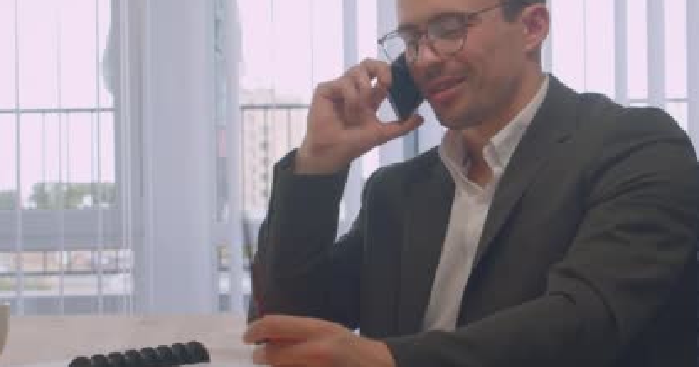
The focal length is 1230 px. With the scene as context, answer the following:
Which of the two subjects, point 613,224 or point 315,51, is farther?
point 315,51

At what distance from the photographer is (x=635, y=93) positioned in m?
3.30

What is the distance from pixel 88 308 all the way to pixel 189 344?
5.65ft

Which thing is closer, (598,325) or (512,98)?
(598,325)

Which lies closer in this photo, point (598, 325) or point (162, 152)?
point (598, 325)

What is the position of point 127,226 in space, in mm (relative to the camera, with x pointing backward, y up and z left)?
(-3152, -110, 570)

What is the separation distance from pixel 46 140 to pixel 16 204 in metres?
0.18

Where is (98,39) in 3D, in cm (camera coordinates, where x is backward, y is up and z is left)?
(-313, 37, 64)

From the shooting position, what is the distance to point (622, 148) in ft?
5.02

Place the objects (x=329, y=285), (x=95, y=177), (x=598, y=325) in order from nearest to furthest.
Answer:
(x=598, y=325)
(x=329, y=285)
(x=95, y=177)

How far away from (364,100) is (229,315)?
1.73ft

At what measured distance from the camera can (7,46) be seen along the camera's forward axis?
3.11 m

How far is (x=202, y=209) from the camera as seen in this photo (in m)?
3.23

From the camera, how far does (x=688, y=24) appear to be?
3.30 meters

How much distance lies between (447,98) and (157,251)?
1548 mm

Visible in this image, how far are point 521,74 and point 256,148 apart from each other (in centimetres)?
142

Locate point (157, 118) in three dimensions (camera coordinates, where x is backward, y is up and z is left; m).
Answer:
(-3.20, 0.17, 0.50)

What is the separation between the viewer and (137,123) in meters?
3.15

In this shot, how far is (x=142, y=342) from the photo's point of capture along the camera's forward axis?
1.79 m

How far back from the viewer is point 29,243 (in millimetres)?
3154

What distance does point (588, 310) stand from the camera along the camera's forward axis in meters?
1.34

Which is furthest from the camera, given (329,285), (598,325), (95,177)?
(95,177)

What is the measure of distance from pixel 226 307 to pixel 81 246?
16.0 inches
